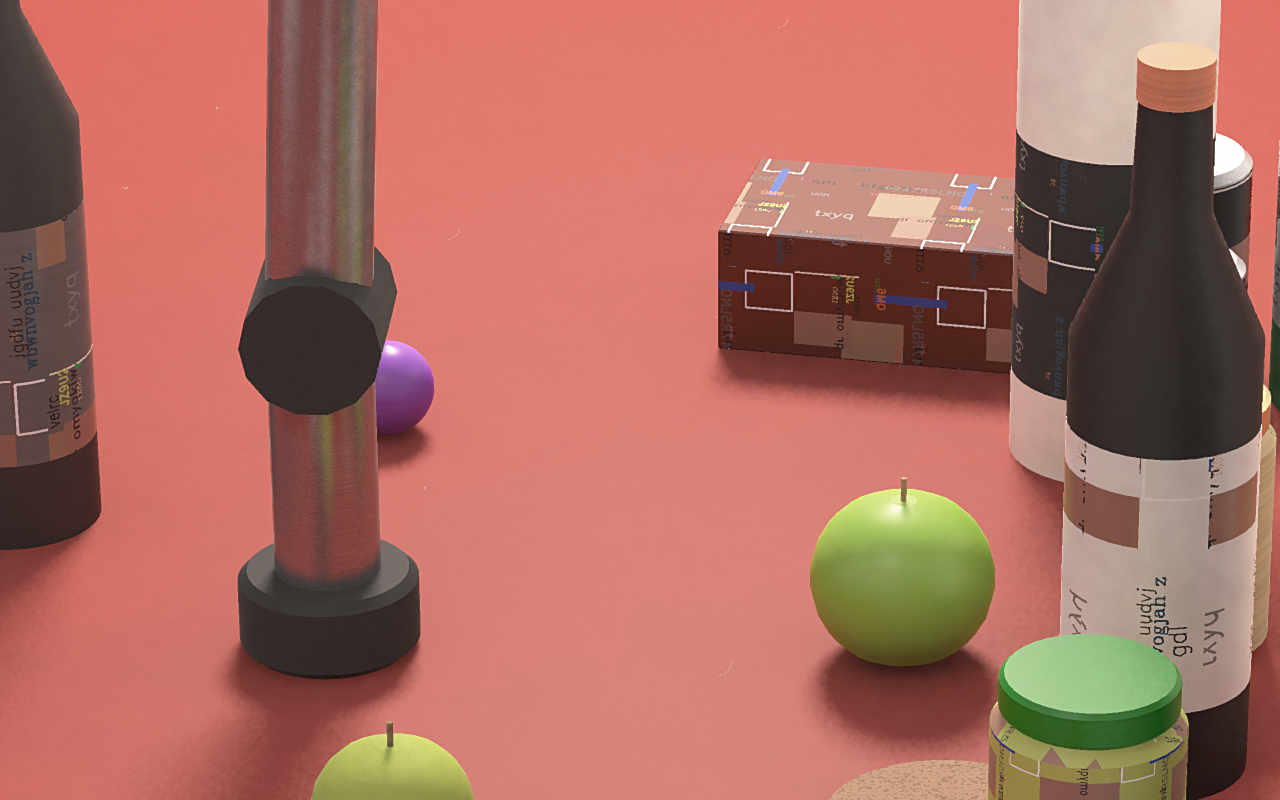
**Find the distance between the bottle @ [1169, 426] and the camera. Answer in a sentence.**
That's 1.96 m.

**If I'm looking through this camera, how far away is the surface at [475, 784]? Answer in a sentence.**
The surface at [475, 784] sits about 2.05 m away.

**which is nearer, the surface at [1075, 354] or the surface at [1269, 133]
Answer in a sentence.**
The closer one is the surface at [1075, 354].

